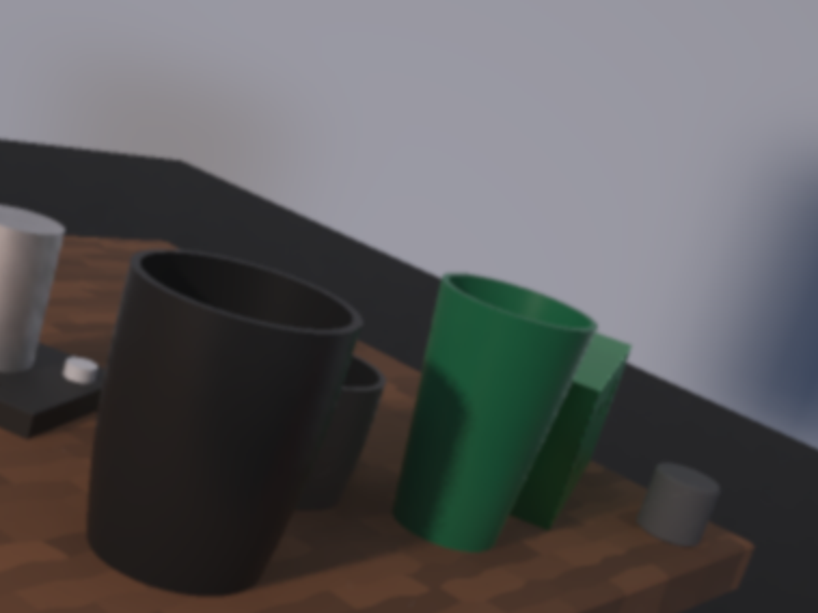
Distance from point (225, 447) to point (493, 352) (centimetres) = 15.3
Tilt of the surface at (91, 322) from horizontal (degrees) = 0
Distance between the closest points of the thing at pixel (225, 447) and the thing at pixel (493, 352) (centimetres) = 7.5
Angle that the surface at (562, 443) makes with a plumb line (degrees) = 0
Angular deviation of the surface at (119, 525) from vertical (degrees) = 9
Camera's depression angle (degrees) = 12
